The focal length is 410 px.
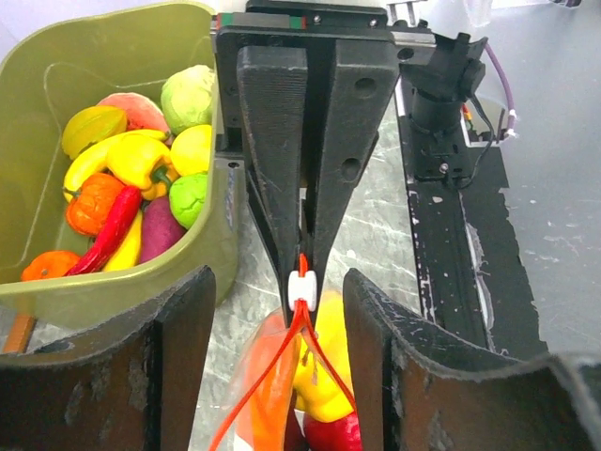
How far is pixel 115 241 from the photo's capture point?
0.45m

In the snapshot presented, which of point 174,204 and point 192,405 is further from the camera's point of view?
point 174,204

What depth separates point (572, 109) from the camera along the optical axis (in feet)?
1.81

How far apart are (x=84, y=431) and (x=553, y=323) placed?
1.519 feet

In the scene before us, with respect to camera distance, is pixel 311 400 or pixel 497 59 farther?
pixel 497 59

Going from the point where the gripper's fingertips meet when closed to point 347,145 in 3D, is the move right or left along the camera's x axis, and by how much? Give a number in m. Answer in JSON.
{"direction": "right", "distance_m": 0.026}

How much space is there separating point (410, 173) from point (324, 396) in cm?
33.3

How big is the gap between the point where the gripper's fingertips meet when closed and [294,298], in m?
0.02

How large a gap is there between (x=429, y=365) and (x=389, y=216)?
450 mm

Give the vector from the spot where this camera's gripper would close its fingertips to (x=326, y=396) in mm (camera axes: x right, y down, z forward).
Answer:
(27, 103, 137)

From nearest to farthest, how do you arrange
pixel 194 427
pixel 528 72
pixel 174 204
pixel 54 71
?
pixel 194 427 → pixel 174 204 → pixel 54 71 → pixel 528 72

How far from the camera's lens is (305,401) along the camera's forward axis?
29.4 cm

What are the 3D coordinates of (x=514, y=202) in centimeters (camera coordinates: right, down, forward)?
(25.6, -2.7, 48.8)

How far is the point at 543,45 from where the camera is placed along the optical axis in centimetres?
62.0

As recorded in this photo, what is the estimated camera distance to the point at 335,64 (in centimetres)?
12.8

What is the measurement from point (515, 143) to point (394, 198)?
178mm

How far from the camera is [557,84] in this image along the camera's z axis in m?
0.58

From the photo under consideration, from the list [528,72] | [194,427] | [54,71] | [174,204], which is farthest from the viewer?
[528,72]

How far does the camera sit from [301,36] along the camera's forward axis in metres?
0.13

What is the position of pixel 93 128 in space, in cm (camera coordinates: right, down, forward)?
(-28.2, -13.2, 54.5)

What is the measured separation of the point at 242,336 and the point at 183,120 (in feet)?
0.91

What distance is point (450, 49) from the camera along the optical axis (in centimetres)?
42.9

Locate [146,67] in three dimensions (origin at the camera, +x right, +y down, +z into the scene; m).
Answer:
(-0.218, -0.224, 0.569)

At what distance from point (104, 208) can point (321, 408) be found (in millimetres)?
334

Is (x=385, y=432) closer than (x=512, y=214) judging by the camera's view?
Yes

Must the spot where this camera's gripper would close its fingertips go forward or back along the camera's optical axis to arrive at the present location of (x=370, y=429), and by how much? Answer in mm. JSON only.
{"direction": "back", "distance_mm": 53}

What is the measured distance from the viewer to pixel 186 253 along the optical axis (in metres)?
0.32
